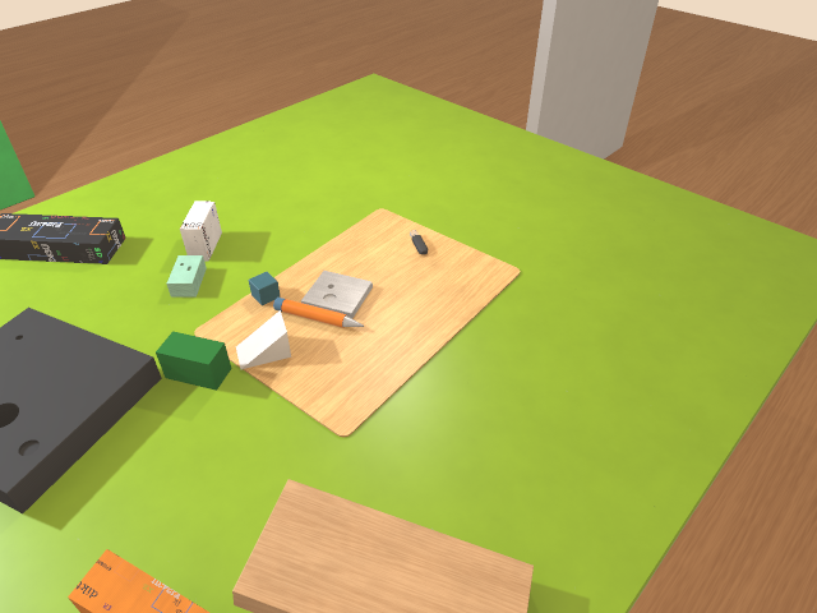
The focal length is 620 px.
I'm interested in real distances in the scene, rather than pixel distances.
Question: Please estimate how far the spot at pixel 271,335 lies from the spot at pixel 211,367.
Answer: 8.4 centimeters

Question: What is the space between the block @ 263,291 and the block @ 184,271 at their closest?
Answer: 8.0 centimeters

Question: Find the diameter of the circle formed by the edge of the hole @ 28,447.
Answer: 2.0 centimeters

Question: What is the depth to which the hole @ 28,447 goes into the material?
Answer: 0.4 centimeters

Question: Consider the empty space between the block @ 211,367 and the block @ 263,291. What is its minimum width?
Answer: 11.6 centimeters

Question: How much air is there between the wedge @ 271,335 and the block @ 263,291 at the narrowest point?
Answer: 6.9 centimeters

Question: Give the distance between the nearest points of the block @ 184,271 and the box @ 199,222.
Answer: 1.7 centimeters

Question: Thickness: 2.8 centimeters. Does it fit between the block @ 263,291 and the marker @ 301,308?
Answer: no

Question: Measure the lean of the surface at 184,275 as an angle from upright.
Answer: 88°

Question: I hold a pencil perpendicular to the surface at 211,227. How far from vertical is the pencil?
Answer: 90°

